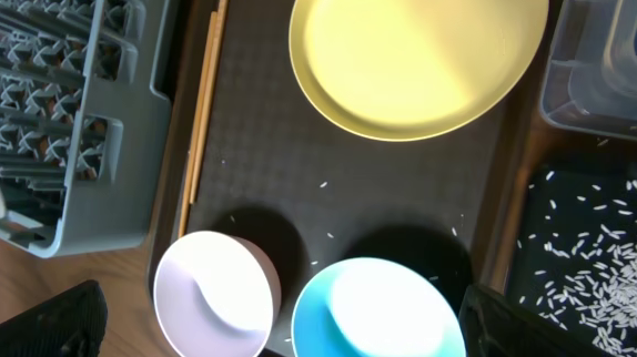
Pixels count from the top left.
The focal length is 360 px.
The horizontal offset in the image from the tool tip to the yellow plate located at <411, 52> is 10.5 cm right.
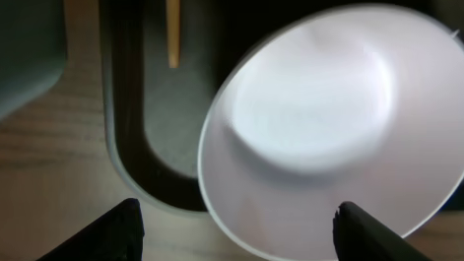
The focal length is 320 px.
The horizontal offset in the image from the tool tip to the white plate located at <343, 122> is 5.8 cm right.
